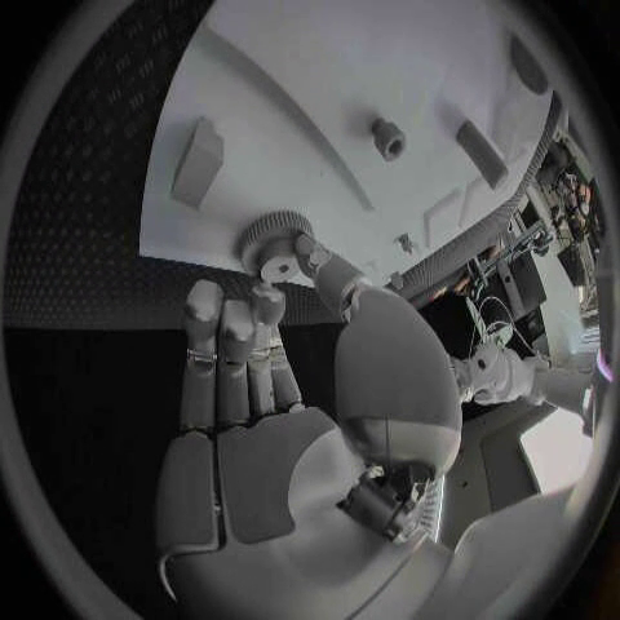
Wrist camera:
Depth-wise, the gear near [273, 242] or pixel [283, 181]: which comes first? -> Pixel [283, 181].
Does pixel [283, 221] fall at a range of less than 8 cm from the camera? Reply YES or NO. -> NO.
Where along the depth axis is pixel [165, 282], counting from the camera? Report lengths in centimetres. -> 12.5 cm.
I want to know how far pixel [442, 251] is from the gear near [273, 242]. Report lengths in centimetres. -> 38.4 cm.
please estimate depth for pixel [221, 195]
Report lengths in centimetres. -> 8.4 cm.
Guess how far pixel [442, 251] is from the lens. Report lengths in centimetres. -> 30.7 cm.
